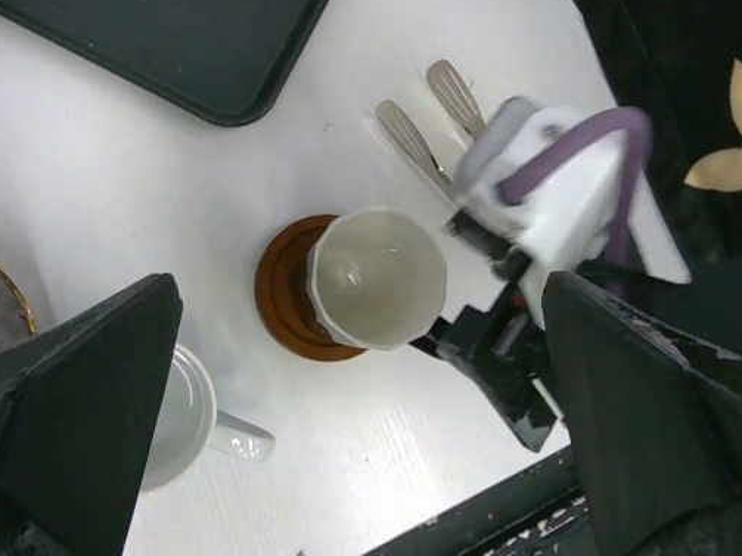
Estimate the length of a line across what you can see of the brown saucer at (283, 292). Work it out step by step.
Physical size ~ 10.1 cm
Edges: (287, 225), (318, 361)
Size in pixels = sqrt((318 - 287)**2 + (361 - 225)**2) = 139 px
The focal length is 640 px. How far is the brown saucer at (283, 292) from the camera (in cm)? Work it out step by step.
Depth = focal length * physical size / size in pixels = 640 * 10.1 / 139 = 46.5 cm
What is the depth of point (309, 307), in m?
0.47
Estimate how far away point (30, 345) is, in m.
0.10
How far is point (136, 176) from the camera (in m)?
0.46
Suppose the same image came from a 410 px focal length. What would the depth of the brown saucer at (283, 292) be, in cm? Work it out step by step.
Depth = focal length * physical size / size in pixels = 410 * 10.1 / 139 = 29.8 cm
